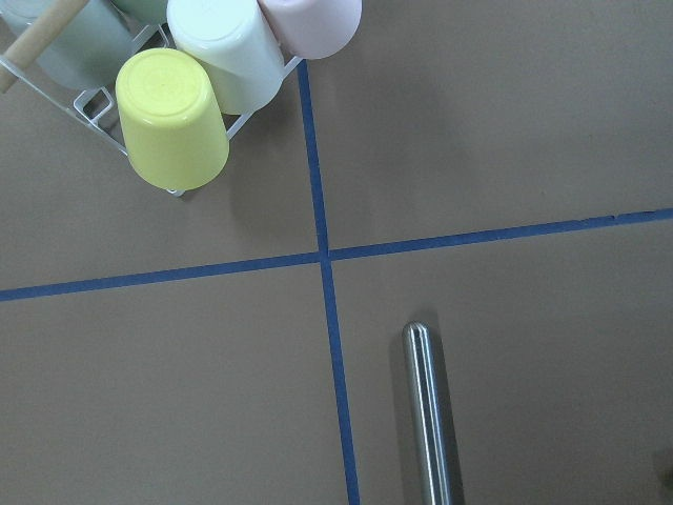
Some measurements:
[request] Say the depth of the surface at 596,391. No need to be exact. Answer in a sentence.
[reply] The surface at 596,391 is at a depth of 43 cm.
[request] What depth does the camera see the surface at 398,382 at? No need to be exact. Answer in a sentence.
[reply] The camera depth at the surface at 398,382 is 43 cm.
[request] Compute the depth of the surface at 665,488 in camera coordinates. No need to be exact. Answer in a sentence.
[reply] The surface at 665,488 sits 42 cm from the camera.
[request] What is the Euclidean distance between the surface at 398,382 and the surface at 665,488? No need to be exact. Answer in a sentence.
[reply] From the surface at 398,382 to the surface at 665,488 it is 25 cm.
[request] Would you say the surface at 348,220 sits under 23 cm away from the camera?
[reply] nope
